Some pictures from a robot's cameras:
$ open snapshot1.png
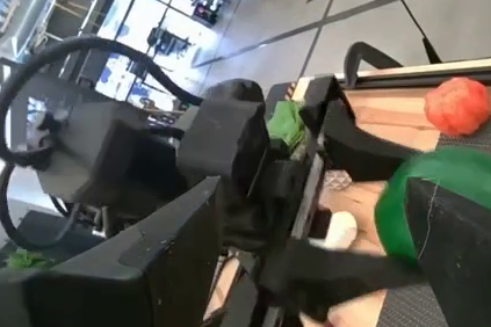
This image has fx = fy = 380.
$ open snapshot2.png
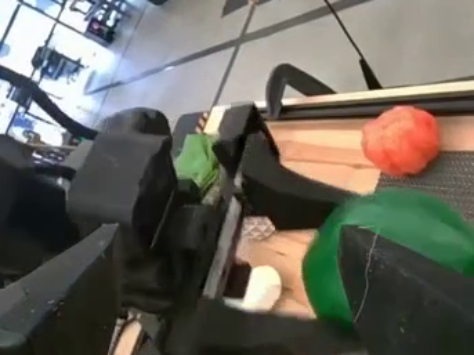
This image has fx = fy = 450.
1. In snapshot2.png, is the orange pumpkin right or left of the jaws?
right
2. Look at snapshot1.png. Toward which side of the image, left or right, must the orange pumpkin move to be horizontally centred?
left
